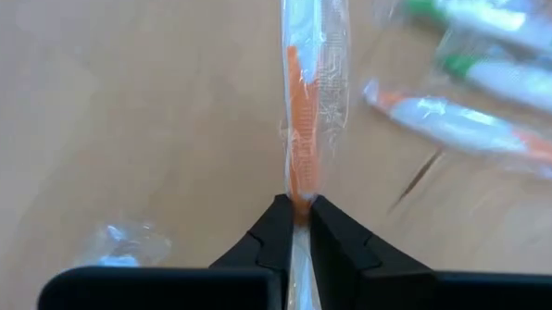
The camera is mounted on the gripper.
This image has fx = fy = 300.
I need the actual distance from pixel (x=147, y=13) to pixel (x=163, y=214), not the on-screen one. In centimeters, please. Estimated: 8.8 centimeters.
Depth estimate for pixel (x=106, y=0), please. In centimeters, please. Approximately 12.7 centimeters.
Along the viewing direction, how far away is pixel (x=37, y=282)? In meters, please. Depth: 0.134 meters.
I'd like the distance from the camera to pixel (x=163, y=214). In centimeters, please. About 13.4 centimeters from the camera.
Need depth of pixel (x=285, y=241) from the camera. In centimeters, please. Around 7.0 centimeters.
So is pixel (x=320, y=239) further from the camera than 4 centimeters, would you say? Yes.
